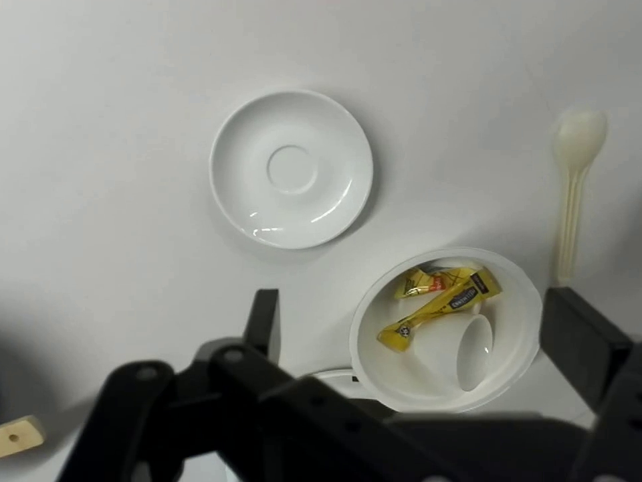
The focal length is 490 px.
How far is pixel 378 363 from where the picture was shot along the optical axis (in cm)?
41.9

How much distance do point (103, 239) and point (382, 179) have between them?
22.8 centimetres

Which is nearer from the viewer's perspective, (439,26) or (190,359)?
(439,26)

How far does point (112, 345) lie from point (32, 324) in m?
0.067

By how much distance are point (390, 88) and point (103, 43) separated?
0.661ft

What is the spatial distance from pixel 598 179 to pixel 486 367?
0.179 meters

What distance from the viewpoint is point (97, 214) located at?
384mm

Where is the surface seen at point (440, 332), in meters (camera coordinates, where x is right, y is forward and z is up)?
(0.097, 0.397, -0.074)

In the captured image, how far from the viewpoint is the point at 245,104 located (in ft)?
1.130

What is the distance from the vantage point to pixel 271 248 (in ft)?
1.325

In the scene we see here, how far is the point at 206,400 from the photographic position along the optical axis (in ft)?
0.363

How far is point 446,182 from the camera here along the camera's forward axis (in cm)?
39.0

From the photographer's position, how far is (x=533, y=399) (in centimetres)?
48.4

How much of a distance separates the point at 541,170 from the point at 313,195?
0.182m

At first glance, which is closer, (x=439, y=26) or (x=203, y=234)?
(x=439, y=26)

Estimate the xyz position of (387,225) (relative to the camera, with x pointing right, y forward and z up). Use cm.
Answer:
(5.4, 40.2, 1.2)

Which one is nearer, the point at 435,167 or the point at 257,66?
the point at 257,66

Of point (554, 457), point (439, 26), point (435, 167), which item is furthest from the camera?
point (435, 167)

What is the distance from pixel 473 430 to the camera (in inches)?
3.65

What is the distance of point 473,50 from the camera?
0.351 metres

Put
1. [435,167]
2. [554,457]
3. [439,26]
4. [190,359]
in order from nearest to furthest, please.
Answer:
[554,457] → [439,26] → [435,167] → [190,359]

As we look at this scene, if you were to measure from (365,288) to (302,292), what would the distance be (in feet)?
0.178

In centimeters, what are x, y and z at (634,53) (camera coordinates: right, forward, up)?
(22.8, 35.8, 13.6)
